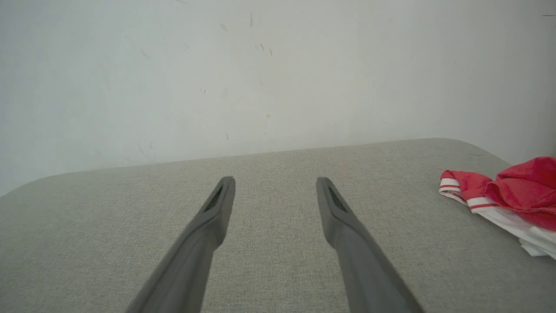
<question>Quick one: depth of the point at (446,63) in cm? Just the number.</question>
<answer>50.3</answer>
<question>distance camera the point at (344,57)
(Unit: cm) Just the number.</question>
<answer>50.4</answer>
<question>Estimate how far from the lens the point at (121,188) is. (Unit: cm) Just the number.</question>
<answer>38.7</answer>
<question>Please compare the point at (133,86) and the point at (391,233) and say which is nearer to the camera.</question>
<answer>point at (391,233)</answer>
